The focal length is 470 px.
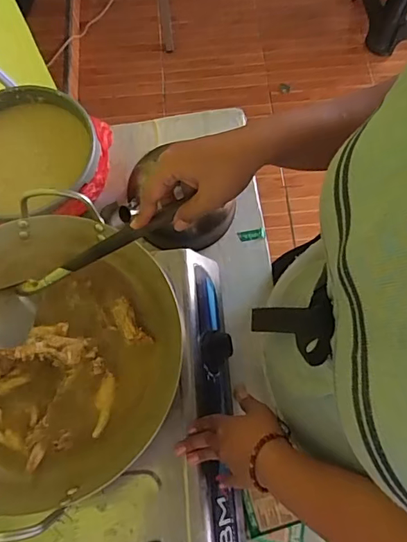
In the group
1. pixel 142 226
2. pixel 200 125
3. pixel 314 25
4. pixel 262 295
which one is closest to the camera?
pixel 142 226

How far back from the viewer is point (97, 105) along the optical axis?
1636 millimetres

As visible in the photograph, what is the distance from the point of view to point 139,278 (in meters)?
0.616

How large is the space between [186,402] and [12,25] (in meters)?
1.042

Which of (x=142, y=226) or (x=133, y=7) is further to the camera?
(x=133, y=7)

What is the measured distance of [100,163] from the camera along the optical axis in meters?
0.744

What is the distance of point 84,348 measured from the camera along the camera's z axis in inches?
23.22

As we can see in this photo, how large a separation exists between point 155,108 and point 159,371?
1.283m

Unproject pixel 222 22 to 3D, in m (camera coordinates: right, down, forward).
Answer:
(0.073, -0.938, 1.706)

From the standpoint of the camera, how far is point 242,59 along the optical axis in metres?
1.662

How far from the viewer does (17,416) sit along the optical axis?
1.890 ft

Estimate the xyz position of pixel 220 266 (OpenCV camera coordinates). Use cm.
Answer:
(2.8, -0.8, 78.8)

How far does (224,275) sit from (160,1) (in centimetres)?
142.7

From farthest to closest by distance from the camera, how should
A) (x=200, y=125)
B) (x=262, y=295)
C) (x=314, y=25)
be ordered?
(x=314, y=25) → (x=200, y=125) → (x=262, y=295)

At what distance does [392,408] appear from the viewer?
254 mm

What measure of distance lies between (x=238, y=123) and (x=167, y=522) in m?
0.653

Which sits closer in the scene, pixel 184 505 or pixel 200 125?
pixel 184 505

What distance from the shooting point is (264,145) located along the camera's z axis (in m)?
0.412

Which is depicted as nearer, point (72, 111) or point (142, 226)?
point (142, 226)

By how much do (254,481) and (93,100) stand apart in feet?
4.837

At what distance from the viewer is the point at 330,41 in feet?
5.423

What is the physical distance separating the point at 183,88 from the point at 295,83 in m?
0.404

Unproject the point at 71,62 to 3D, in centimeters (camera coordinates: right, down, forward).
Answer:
(-47.4, -74.9, 164.1)
